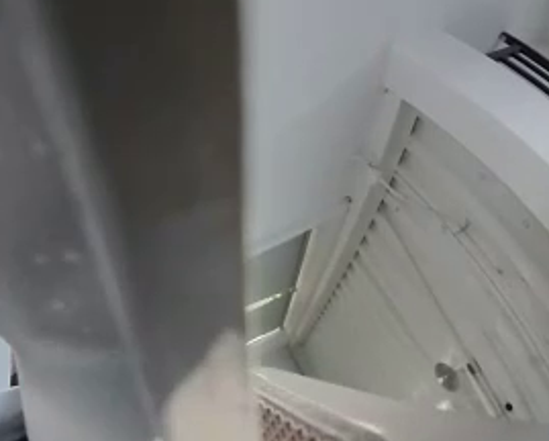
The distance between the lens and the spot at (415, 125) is 1.77 m.
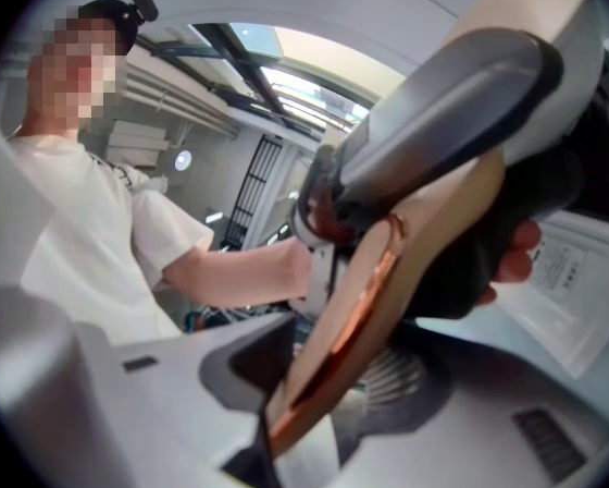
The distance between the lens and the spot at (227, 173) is 5.31 m.
